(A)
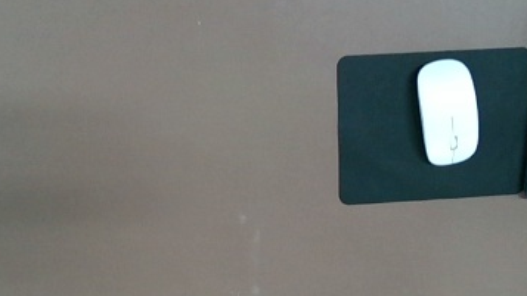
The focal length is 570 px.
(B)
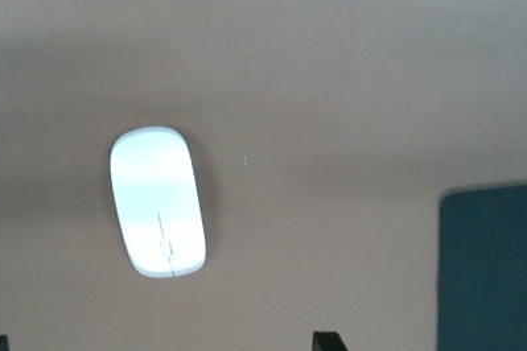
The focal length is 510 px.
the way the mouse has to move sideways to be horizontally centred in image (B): right.
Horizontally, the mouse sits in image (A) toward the right.
